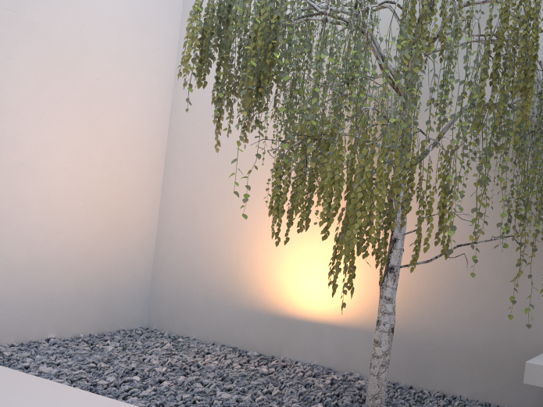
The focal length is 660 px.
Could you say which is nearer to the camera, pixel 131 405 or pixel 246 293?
pixel 131 405

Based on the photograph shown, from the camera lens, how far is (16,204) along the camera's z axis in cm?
452

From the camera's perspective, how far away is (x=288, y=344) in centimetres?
454

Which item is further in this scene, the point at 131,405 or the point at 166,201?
the point at 166,201

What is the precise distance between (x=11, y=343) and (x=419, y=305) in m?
2.58

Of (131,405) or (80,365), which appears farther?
(80,365)

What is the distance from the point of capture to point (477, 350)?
12.1ft

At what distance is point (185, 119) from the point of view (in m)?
5.30

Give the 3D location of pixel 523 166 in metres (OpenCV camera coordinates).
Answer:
(1.11, -0.17, 2.79)

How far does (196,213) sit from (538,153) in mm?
2933

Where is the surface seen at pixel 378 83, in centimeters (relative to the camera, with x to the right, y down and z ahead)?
(68, -78, 427)

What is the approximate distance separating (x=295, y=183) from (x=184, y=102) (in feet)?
8.25

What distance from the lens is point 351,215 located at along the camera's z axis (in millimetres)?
2396

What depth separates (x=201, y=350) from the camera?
466 cm

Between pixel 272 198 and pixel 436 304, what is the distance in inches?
59.8

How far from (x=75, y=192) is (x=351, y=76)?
2.73 m

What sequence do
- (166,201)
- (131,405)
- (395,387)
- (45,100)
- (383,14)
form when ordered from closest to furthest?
(131,405) → (395,387) → (383,14) → (45,100) → (166,201)

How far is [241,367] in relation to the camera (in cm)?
425

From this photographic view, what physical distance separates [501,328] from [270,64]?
6.66ft

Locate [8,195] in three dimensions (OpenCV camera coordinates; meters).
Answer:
(-1.57, -0.04, 4.47)

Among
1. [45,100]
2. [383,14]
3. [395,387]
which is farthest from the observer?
[45,100]

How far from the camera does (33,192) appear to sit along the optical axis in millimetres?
4603

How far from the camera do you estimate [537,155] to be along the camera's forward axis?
9.16ft
